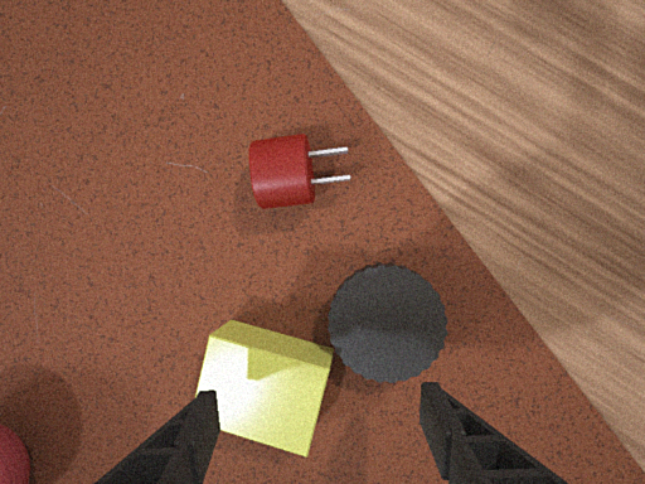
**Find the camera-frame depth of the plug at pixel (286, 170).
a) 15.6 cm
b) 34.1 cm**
a

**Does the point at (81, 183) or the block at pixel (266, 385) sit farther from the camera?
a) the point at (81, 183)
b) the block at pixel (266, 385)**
a

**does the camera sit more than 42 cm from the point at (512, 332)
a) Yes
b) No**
b

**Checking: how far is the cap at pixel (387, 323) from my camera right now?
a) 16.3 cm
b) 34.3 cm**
a

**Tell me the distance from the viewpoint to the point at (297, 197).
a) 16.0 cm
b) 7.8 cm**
a

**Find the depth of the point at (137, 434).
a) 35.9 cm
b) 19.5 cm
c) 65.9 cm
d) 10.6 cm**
b

